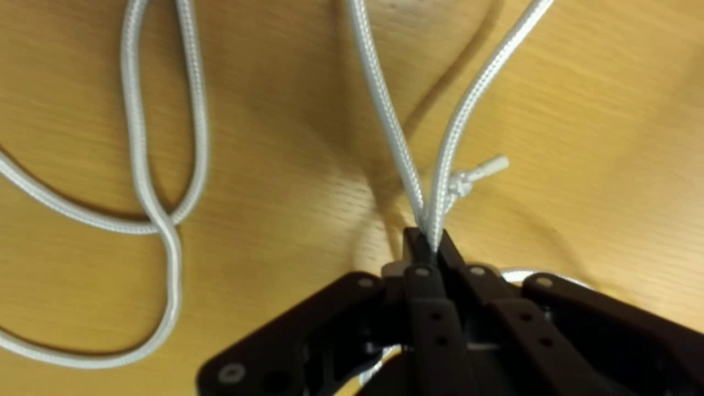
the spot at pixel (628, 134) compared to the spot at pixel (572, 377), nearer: The spot at pixel (572, 377)
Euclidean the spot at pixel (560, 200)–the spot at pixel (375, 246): 3.9 inches
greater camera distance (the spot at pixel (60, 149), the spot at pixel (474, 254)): The spot at pixel (474, 254)
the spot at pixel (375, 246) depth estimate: 8.3 inches
